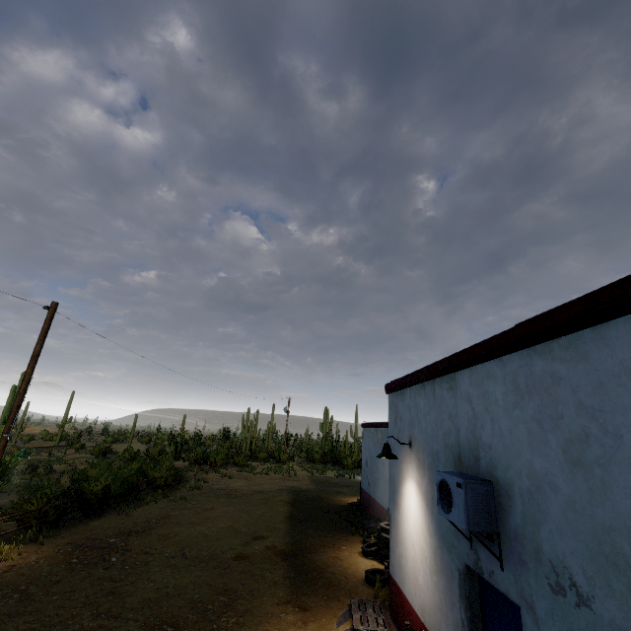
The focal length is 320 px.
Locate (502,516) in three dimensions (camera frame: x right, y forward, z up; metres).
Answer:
(2.18, 3.68, -2.34)

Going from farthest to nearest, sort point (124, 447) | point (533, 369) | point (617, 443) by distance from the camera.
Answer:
1. point (124, 447)
2. point (533, 369)
3. point (617, 443)

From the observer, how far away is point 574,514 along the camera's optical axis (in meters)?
2.77

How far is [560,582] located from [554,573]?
0.24ft

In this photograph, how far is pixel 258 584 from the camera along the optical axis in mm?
7902

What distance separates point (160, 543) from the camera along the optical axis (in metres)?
10.1

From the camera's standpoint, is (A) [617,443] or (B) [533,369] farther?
(B) [533,369]

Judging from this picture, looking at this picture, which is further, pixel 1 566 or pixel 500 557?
pixel 1 566

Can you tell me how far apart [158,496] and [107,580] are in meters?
10.9

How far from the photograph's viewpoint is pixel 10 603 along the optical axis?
6570 millimetres

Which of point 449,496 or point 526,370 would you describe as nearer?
point 526,370

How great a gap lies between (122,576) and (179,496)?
367 inches

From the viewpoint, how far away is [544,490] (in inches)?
122

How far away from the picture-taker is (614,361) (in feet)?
8.32

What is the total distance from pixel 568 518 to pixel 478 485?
1058 mm

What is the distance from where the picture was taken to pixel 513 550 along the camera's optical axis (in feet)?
11.3

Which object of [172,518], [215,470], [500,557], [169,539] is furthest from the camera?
[215,470]

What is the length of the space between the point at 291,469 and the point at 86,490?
2329 cm

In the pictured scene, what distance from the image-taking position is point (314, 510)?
15.7m

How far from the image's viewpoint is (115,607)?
6555 millimetres

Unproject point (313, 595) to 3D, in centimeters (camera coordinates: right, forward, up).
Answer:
(-6, 761, -674)

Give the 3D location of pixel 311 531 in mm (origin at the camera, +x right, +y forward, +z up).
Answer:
(-171, 12125, -8317)

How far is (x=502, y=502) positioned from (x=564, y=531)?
2.91 ft
